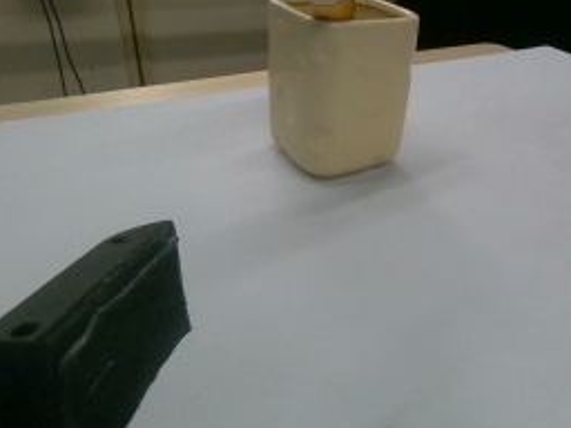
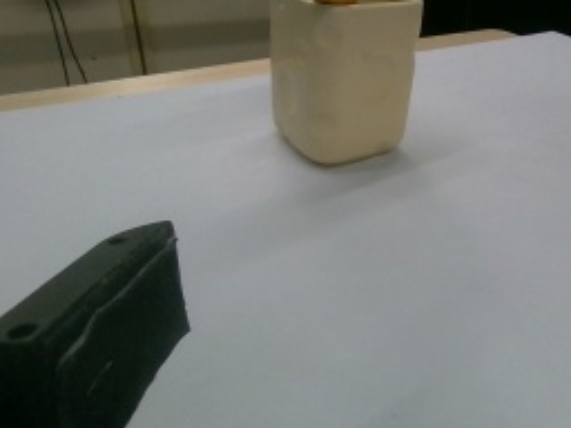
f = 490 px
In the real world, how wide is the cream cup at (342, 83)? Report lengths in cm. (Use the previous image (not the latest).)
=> 9.8
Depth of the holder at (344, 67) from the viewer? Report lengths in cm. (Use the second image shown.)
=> 29.3
